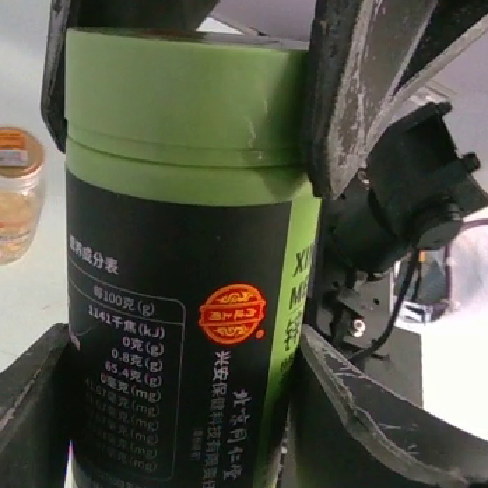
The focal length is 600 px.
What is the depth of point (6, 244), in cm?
39.1
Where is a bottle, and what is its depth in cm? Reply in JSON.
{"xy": [192, 204], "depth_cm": 9.5}
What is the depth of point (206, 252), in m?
0.098
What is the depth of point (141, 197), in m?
0.096
